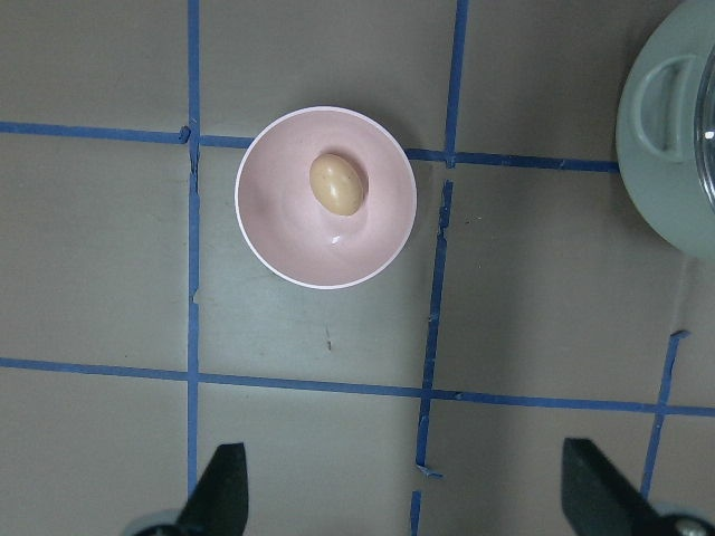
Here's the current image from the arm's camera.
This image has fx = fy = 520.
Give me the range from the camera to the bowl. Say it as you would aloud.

Four hundred eighty-four millimetres.

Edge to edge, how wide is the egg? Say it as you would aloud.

Fifty-six millimetres.

